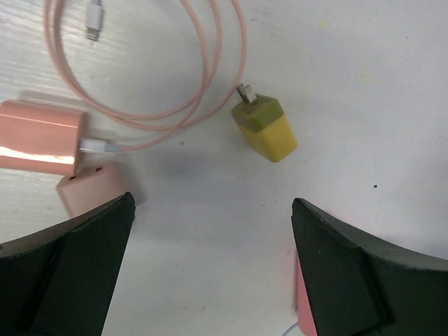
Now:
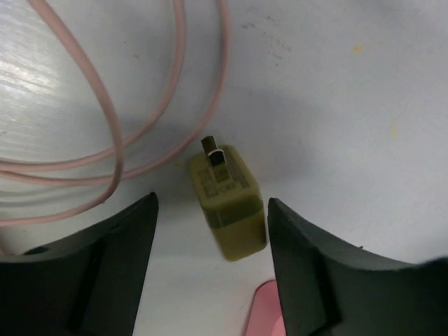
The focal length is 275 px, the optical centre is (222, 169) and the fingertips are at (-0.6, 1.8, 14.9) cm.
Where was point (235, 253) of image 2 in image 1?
[277, 153]
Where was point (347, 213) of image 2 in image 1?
[352, 150]
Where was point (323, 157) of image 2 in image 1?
[319, 101]
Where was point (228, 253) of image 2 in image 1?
[272, 154]
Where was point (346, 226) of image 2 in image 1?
[356, 163]
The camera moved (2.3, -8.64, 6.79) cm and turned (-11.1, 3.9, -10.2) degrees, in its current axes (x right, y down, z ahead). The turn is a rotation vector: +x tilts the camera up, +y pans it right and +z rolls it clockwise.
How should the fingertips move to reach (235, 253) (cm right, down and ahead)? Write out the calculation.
In image 1: (277, 153)
Lens distortion: small
Without the rotation = (277, 153) rotated by (11.1, -3.9, 10.2) degrees = (266, 108)
Parallax in y = 108 − 253 = -145 px
Pixels from centre = 108 − 169 = -61 px
Depth = (focal length × move down − pixels from centre × move ahead) / parallax = (275 × (-8.64) − (-61) × 6.79) / (-145) = (-2376 − (-414.19)) / (-145) = -1961.81 / (-145) = 13.5 cm
Right of the camera = (x − centre x) × depth / focal length = (235 − 222) × 13.5 / 275 = 0.6 cm
Down from the camera = (y − centre y) × depth / focal length = (253 − 169) × 13.5 / 275 = 4.1 cm
From the fingertips = (right, down, depth) − fingertips = (0.6, 4.1, 13.5) − (-0.6, 1.8, 14.9) = (1.2, 2.3, -1.4) cm
Between the fingers? maybe
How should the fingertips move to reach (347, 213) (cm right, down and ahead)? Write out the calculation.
In image 1: (352, 150)
Lens distortion: small
Without the rotation = (352, 150) rotated by (11.1, -3.9, 10.2) degrees = (339, 119)
Parallax in y = 119 − 213 = -94 px
Pixels from centre = 119 − 169 = -50 px
Depth = (focal length × move down − pixels from centre × move ahead) / parallax = (275 × (-8.64) − (-50) × 6.79) / (-94) = (-2376 − (-339.5)) / (-94) = -2036.5 / (-94) = 21.7 cm
Right of the camera = (x − centre x) × depth / focal length = (347 − 222) × 21.7 / 275 = 9.9 cm
Down from the camera = (y − centre y) × depth / focal length = (213 − 169) × 21.7 / 275 = 3.5 cm
From the fingertips = (right, down, depth) − fingertips = (9.9, 3.5, 21.7) − (-0.6, 1.8, 14.9) = (10.5, 1.7, 6.8) cm
Between the fingers? no
